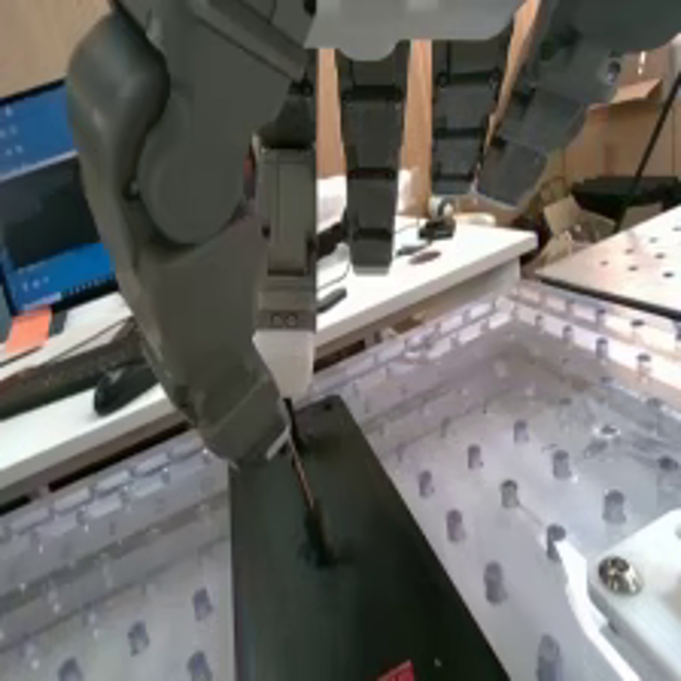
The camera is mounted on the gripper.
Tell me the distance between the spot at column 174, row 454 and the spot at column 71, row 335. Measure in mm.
971 mm
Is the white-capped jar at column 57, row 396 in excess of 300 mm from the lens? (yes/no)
no white-capped jar in this image
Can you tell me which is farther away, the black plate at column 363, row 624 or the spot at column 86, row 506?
the spot at column 86, row 506
